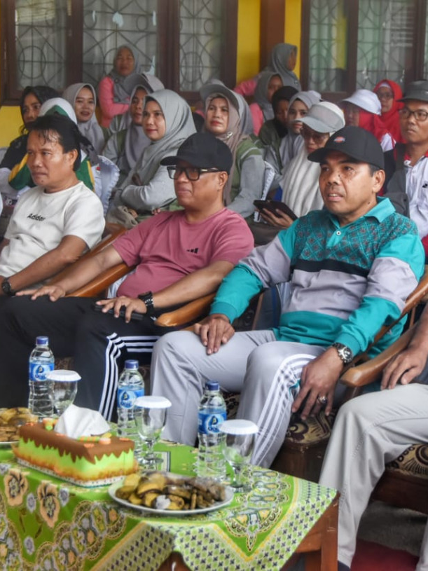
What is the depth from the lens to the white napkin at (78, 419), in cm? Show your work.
Edge pixels: (59, 417), (108, 432)
True size across the line of sight ≈ 12.7 cm
Apparent size = √((108 − 59)² + (432 − 417)²) = 51 px
Focal length ≈ 1050 px
Distance = focal length × true size / apparent size = 1050 × 12.7 / 51 = 261.5 cm
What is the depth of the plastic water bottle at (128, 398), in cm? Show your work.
Edge pixels: (135, 360), (124, 437)
True size across the line of sight ≈ 21.2 cm
Apparent size = √((135 − 124)² + (437 − 360)²) = 78 px
Distance = focal length × true size / apparent size = 1050 × 21.2 / 78 = 285.4 cm
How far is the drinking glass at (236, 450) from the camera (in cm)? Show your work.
Edge pixels: (240, 419), (240, 491)
True size across the line of sight ≈ 17.0 cm
Apparent size = 491 − 419 = 72 px
Distance = focal length × true size / apparent size = 1050 × 17.0 / 72 = 247.9 cm
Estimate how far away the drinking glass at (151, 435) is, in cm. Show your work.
Edge pixels: (152, 395), (152, 469)
True size across the line of sight ≈ 18.8 cm
Apparent size = 469 − 395 = 74 px
Distance = focal length × true size / apparent size = 1050 × 18.8 / 74 = 266.8 cm
